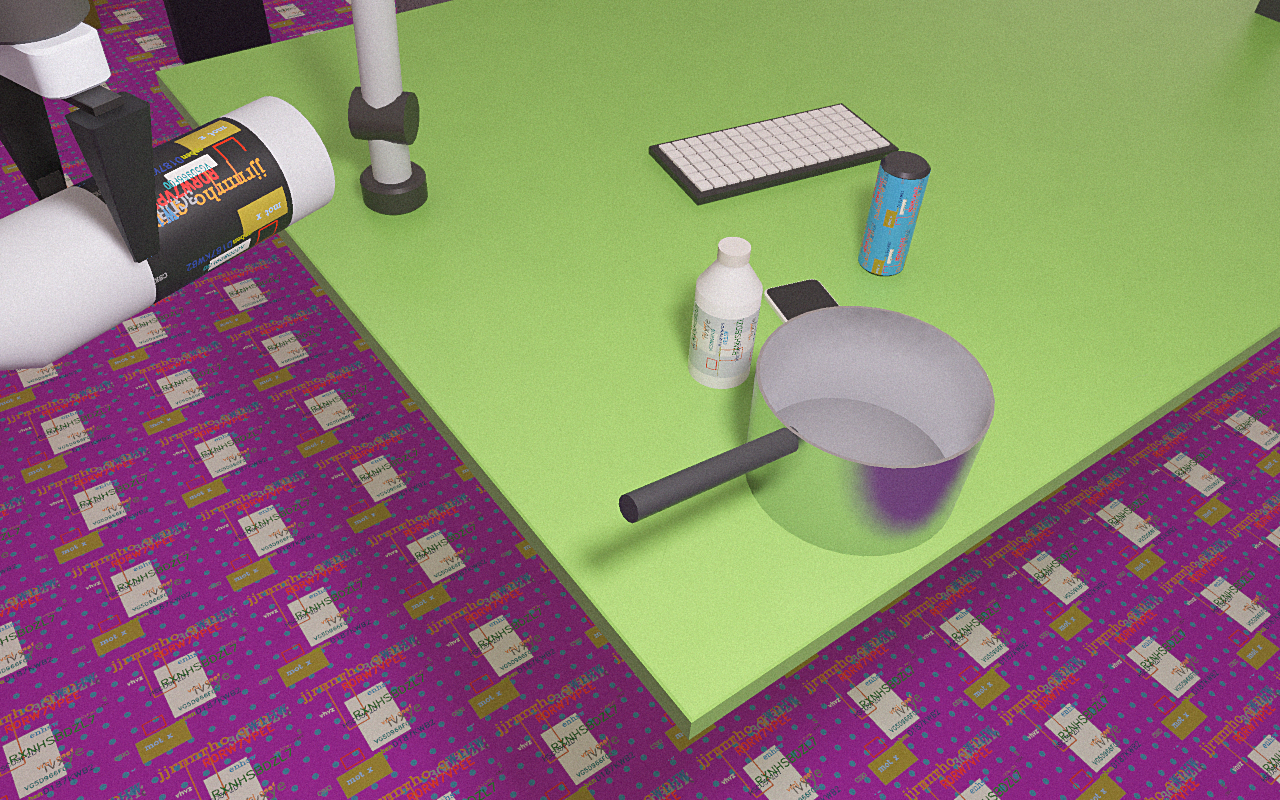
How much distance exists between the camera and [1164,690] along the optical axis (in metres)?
1.804

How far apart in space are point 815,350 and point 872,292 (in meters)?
0.215

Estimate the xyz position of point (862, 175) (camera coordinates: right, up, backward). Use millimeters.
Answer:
(284, 287, -1327)

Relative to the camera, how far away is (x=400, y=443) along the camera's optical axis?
2141mm

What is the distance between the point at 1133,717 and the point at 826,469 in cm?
126.2

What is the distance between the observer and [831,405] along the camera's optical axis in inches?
39.87

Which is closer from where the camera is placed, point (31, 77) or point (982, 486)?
point (31, 77)

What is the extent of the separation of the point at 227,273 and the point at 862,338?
6.497 feet

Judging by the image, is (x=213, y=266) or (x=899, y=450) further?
(x=899, y=450)

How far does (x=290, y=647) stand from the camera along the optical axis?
178.7 cm

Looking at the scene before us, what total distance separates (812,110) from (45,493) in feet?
5.281

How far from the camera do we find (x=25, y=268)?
23.91 inches

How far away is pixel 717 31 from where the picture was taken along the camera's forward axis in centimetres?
161.1

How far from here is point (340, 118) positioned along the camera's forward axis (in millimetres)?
1370

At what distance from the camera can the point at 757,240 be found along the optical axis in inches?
47.77

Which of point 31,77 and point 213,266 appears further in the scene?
point 213,266

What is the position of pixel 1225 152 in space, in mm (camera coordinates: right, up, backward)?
(796, 337, -1412)
